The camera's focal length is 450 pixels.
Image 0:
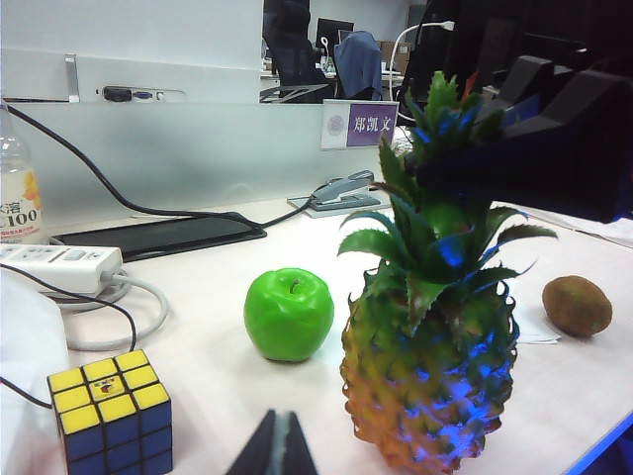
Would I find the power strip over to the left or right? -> Left.
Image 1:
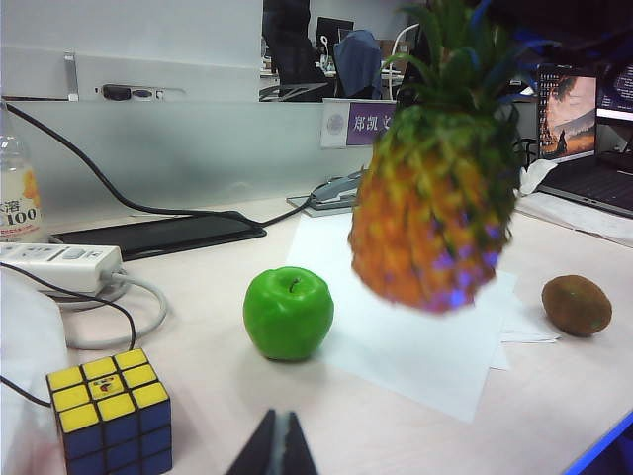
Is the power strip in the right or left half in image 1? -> Left.
